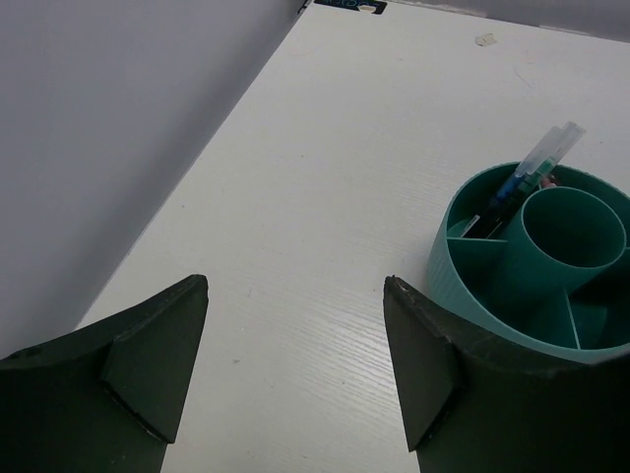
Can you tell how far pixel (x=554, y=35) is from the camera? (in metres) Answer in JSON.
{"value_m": 0.523}

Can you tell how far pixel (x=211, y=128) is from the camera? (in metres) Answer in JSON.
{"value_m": 0.496}

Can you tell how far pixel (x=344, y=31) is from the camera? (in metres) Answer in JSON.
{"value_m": 0.561}

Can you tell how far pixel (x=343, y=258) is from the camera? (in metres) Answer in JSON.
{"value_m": 0.377}

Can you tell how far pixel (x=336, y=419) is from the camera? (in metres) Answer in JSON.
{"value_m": 0.306}

